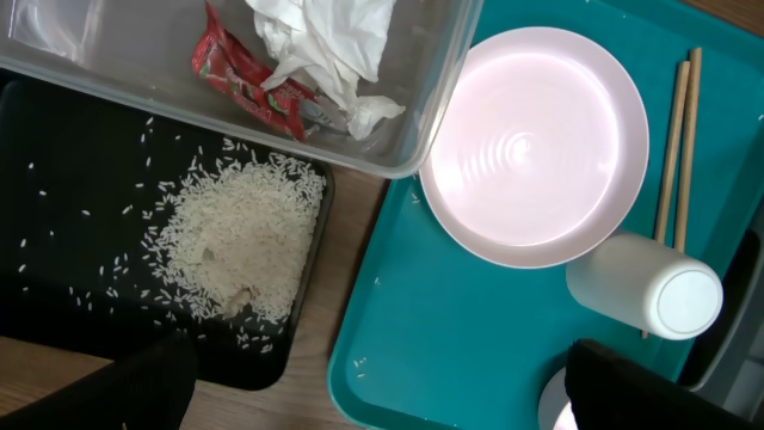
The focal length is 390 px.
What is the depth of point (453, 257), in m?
0.33
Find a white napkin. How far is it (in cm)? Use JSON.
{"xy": [325, 35], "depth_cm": 25.0}
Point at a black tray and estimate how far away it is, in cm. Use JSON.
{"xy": [69, 131], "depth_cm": 29.3}
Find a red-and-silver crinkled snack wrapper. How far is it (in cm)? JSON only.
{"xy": [223, 65], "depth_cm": 25.2}
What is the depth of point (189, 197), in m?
0.30
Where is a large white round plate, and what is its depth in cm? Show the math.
Pixel: (534, 167)
Edges: (496, 263), (586, 38)
Apparent span = sqrt((586 - 496)^2 + (263 - 38)^2) = 242 px
Physical span: about 18.9 cm
Distance from the camera = focal length * physical span / apparent span = 390 * 18.9 / 242 = 30.5 cm
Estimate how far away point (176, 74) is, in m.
0.29
